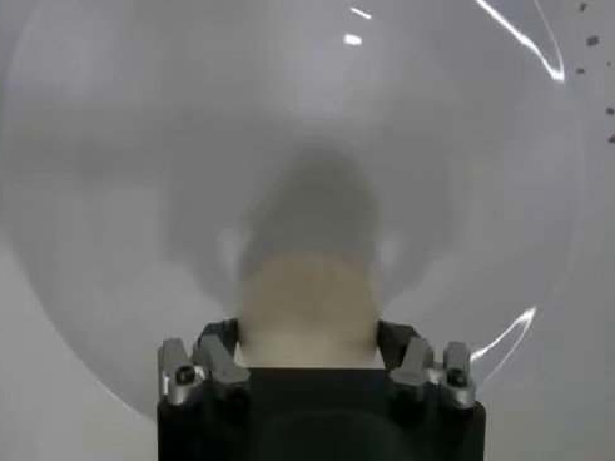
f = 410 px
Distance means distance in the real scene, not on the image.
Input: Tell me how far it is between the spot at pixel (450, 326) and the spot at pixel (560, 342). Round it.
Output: 3in
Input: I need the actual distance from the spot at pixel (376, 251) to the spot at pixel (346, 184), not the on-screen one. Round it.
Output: 2in
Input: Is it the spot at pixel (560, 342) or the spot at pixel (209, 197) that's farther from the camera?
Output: the spot at pixel (560, 342)
